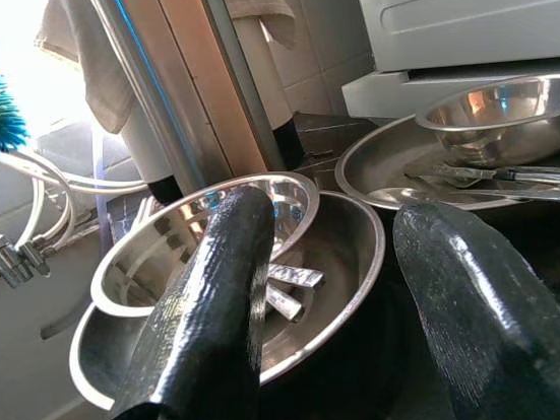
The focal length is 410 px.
State how much farther from the camera the spot at pixel <501, 135> is than the spot at pixel <260, 304>. Answer in cm. 19.1 centimeters
How far is the spot at pixel <470, 180> to the spot at pixel <481, 203>, in cm? 5.4 centimeters
What is the distance between the camera and the spot at pixel <311, 68>, in cm? 68.9 centimeters
Depth reading at the spot at pixel <481, 203>, in cm? 22.1 centimeters
